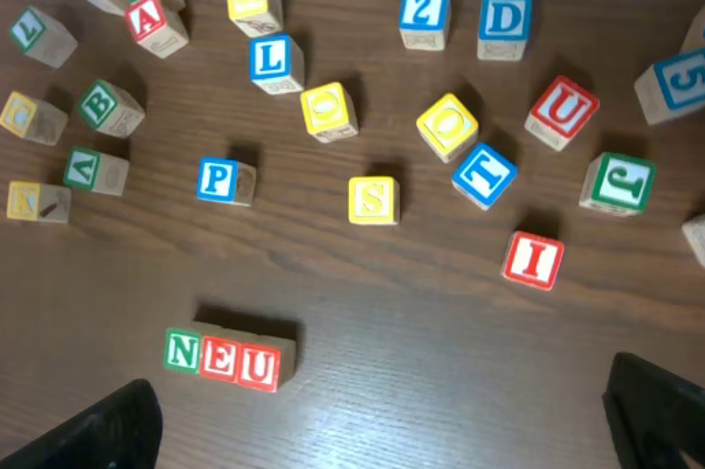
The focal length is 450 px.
Operator: Which way, leftward or rightward in the camera's view, must the yellow-topped cube near column 446, row 122 be slid to knock into the wooden cube near column 33, row 119?
Robot: Leftward.
Operator: Which arrow key, left or right, moves a cursor on this image from the wooden cube near column 33, row 119 toward the yellow-topped cube near column 446, row 122?
Robot: Right.
